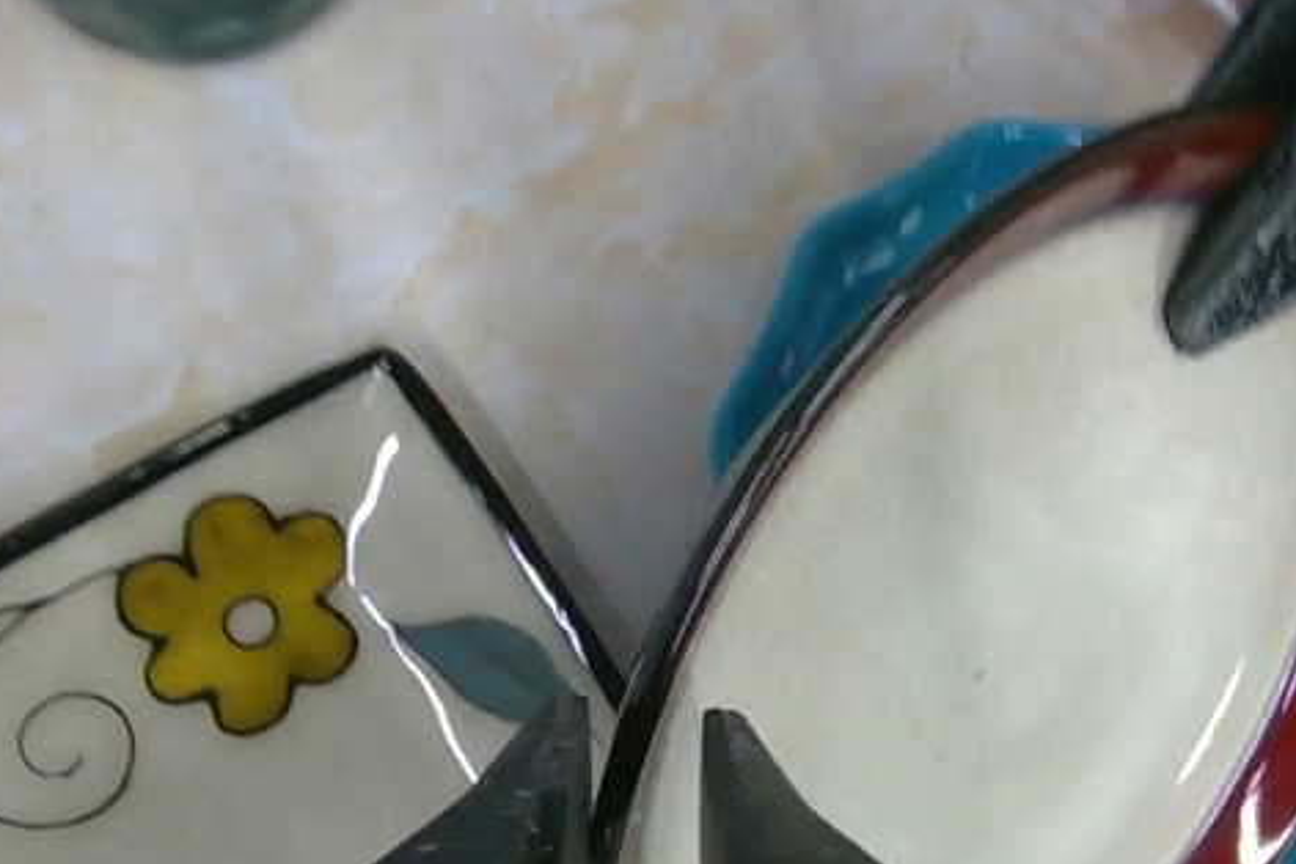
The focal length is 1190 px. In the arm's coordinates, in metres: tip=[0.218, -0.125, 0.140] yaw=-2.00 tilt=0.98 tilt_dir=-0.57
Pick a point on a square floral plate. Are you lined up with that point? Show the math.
Square floral plate: at (144, 722)
Going straight down, the gripper lands at: (638, 740)
Gap right in the picture ~ -0.080 m
Gap up in the picture ~ 0.001 m
Picture right, in the arm's axes = (cos(yaw), sin(yaw)) = (cos(-2.00), sin(-2.00)) = (-0.416, -0.909)
Picture up, in the arm's axes = (-sin(yaw), cos(yaw)) = (0.909, -0.416)
Move = gap right * picture right + gap up * picture up = -0.080 * (-0.416, -0.909) + 0.001 * (0.909, -0.416) = (0.034, 0.072) m
New position = tip + move = (0.218, -0.125) + (0.034, 0.072) = (0.252, -0.053) m
Distance to move = sqrt(0.034**2 + 0.072**2) = 0.080 m
Lined up (within 0.02 m)? 0.080 >= 0.02, so no
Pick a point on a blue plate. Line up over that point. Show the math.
Blue plate: at (873, 235)
Going straight down, the gripper lands at: (638, 740)
Gap right in the picture ~ 0.076 m
Gap up in the picture ~ 0.112 m
Picture right, in the arm's axes = (cos(yaw), sin(yaw)) = (cos(-2.00), sin(-2.00)) = (-0.416, -0.909)
Picture up, in the arm's axes = (-sin(yaw), cos(yaw)) = (0.909, -0.416)
Move = gap right * picture right + gap up * picture up = 0.076 * (-0.416, -0.909) + 0.112 * (0.909, -0.416) = (0.070, -0.116) m
New position = tip + move = (0.218, -0.125) + (0.070, -0.116) = (0.288, -0.241) m
Distance to move = sqrt(0.070**2 + (-0.116)**2) = 0.135 m
Lined up to begin with (within 0.02 m)? 0.135 >= 0.02, so no
